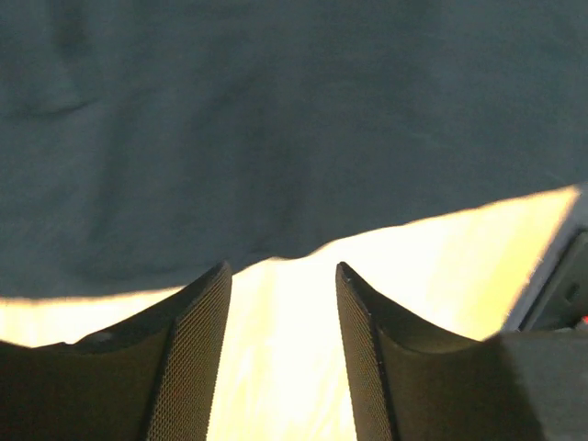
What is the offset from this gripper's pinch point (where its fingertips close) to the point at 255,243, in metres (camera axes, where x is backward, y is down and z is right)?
(-0.082, -0.005, -0.020)

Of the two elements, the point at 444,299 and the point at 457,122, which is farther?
the point at 444,299

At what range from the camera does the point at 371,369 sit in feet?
0.251

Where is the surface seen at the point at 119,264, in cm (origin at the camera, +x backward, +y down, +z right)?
(-23.5, 2.5, -11.6)

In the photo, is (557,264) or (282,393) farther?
(282,393)

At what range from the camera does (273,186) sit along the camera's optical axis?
21.7cm

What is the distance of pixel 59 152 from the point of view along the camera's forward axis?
20.7 centimetres

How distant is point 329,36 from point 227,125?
0.072m

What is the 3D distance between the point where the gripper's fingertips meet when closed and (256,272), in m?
0.094

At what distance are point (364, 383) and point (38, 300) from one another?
0.828ft

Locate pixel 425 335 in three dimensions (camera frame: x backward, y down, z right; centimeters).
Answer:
(-7.4, 2.3, 2.7)

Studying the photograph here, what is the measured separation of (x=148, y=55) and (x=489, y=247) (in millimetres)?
236

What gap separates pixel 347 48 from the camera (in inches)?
7.33

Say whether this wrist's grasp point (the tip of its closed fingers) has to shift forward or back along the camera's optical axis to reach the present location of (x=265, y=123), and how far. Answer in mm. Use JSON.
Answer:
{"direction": "forward", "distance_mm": 53}

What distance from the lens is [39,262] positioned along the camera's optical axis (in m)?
0.234

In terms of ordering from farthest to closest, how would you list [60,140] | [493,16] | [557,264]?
[557,264], [60,140], [493,16]

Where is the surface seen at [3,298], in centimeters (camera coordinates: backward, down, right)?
(-24.4, 5.0, -20.1)

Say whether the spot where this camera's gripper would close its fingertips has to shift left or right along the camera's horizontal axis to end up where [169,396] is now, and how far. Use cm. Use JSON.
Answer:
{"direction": "left", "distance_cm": 2.2}

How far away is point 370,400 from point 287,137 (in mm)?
156

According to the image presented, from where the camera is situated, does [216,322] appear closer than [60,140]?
Yes

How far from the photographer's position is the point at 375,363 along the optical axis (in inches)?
2.88

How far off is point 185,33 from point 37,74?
3.31 inches

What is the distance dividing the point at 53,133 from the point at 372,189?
0.616ft

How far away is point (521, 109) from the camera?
198 mm

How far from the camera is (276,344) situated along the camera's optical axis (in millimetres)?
264

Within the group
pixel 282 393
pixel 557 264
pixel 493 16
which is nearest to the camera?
pixel 493 16

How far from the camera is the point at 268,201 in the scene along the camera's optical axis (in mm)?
221
